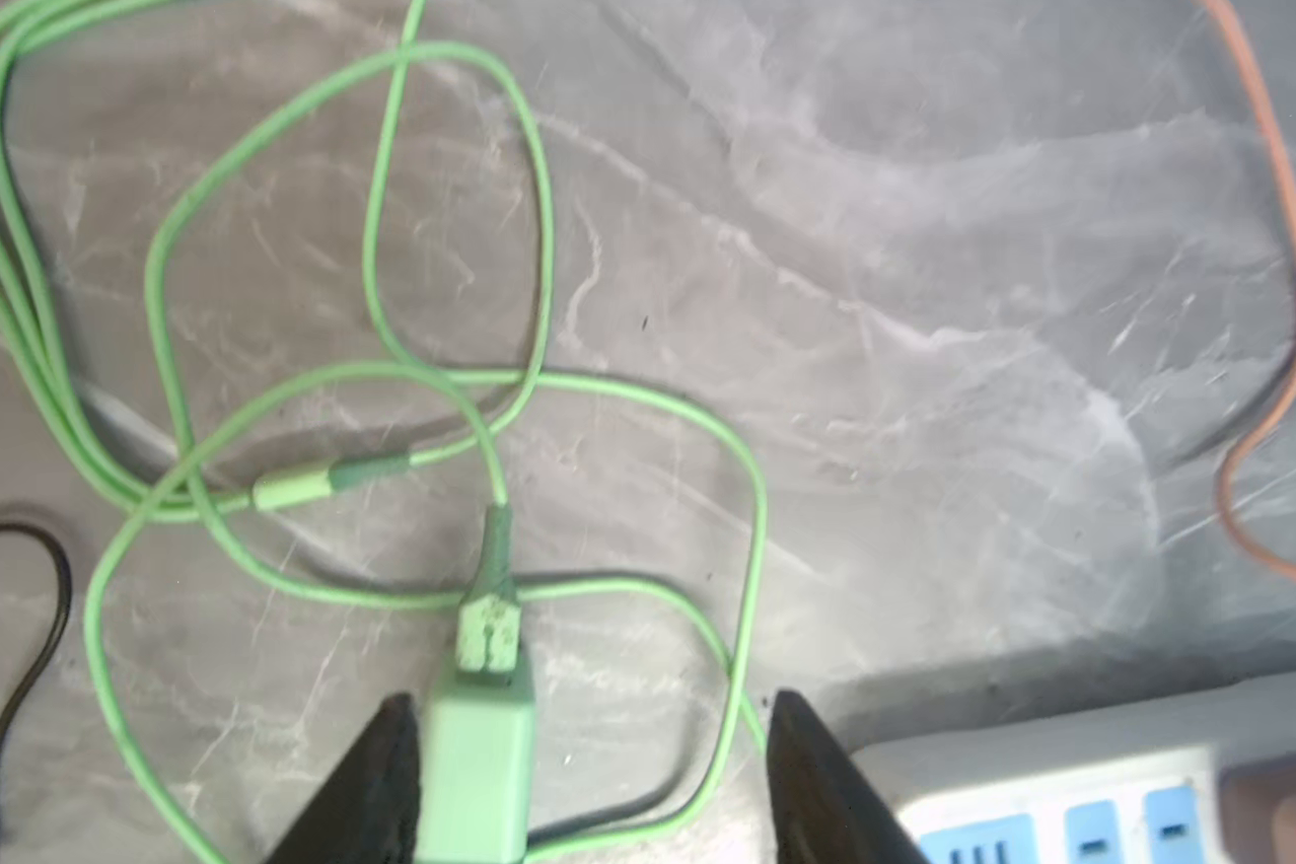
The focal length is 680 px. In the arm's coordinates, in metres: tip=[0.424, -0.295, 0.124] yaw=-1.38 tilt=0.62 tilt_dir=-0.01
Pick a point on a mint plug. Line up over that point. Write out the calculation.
Mint plug: at (475, 802)
Spot straight below the gripper: (551, 583)
Error right in the picture ≈ -0.020 m
Error up in the picture ≈ -0.038 m
Picture right, in the arm's axes = (cos(yaw), sin(yaw)) = (cos(-1.38), sin(-1.38)) = (0.190, -0.982)
Picture up, in the arm's axes = (-sin(yaw), cos(yaw)) = (0.982, 0.190)
Move = error right * picture right + error up * picture up = -0.020 * (0.190, -0.982) + (-0.038) * (0.982, 0.190) = (-0.041, 0.012) m
Goal = tip + move = (0.424, -0.295) + (-0.041, 0.012) = (0.383, -0.283) m
Distance to move = sqrt((-0.041)^2 + 0.012^2) = 0.043 m
Lined up already (within 0.02 m)? 0.043 >= 0.02, so no
